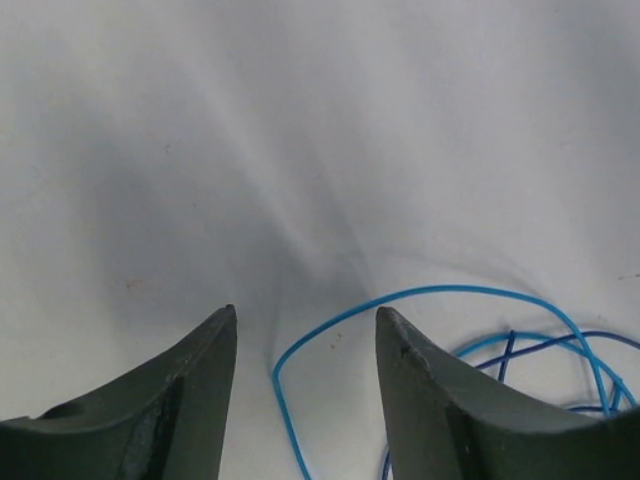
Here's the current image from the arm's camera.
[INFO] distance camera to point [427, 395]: 9 centimeters
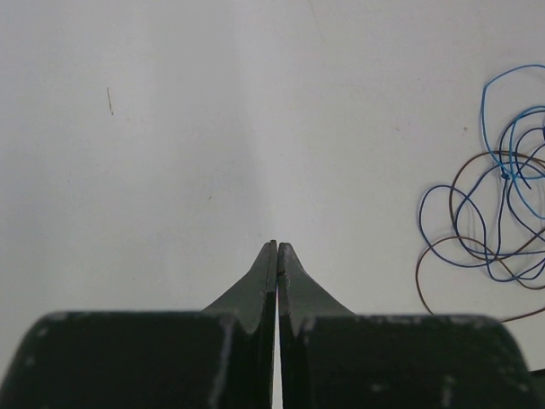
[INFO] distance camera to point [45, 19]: 31 centimeters
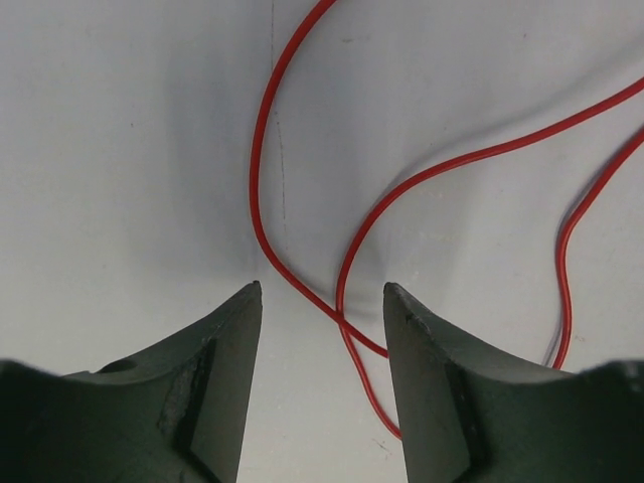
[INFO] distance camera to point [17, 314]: 16 centimeters
